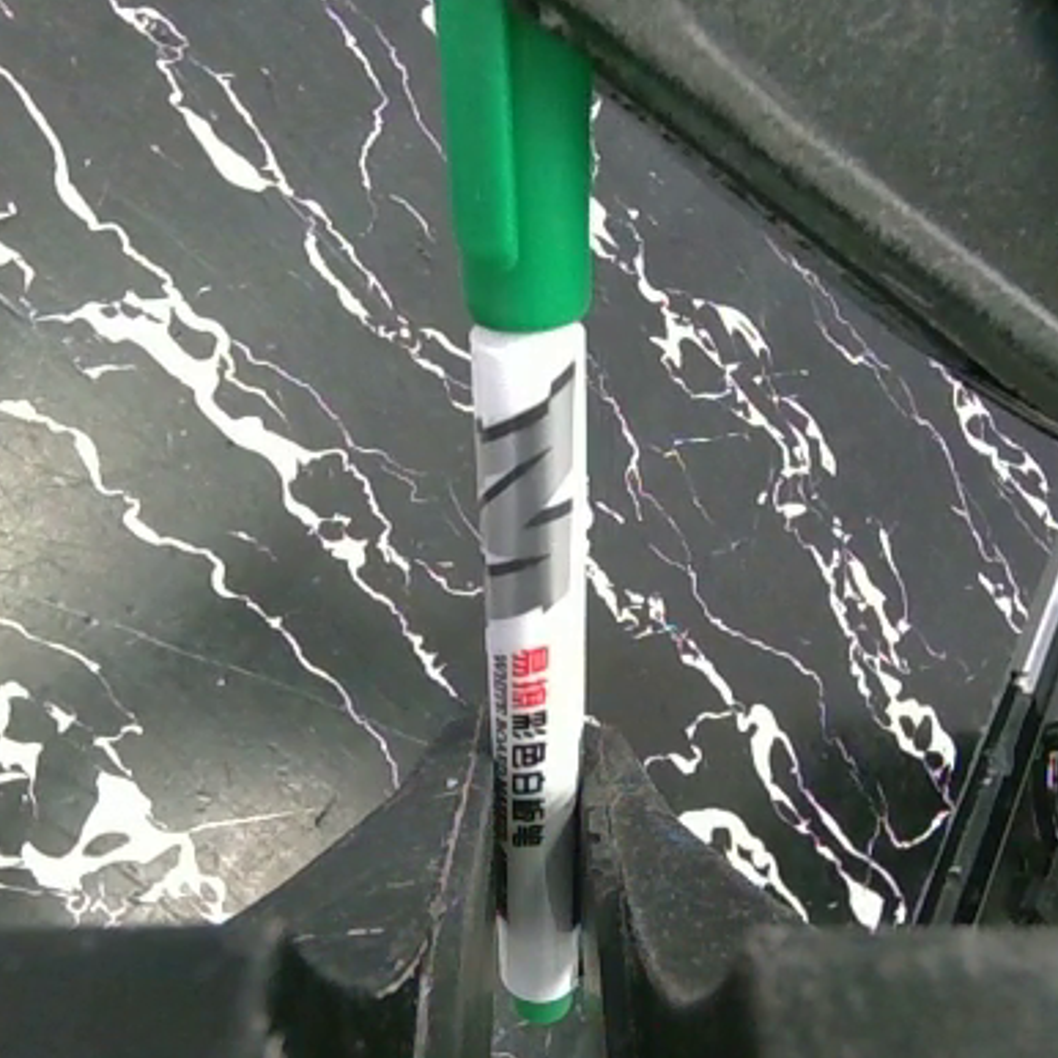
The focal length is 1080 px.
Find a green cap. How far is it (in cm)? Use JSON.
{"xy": [513, 78], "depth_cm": 7.3}
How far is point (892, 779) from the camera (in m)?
0.400
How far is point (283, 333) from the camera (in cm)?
28.1
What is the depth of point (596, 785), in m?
0.118
